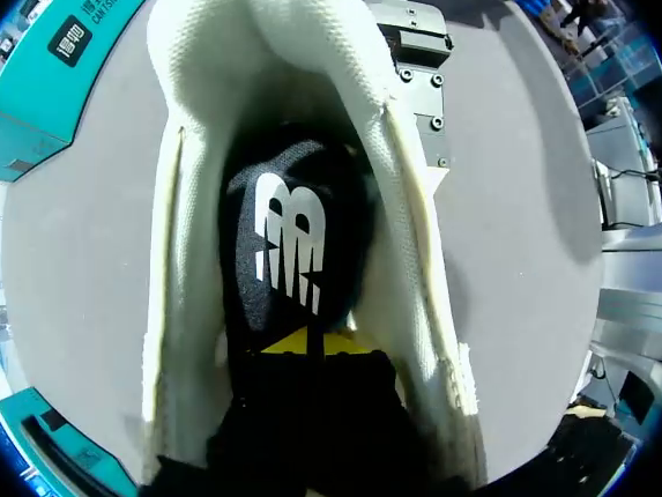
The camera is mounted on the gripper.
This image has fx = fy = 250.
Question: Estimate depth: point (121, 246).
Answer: About 134 mm

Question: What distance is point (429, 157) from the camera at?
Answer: About 85 mm

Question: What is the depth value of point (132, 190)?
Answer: About 134 mm

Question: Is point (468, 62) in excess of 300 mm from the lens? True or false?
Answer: False

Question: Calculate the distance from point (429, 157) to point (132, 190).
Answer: About 193 mm

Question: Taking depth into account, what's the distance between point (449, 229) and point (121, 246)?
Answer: About 233 mm

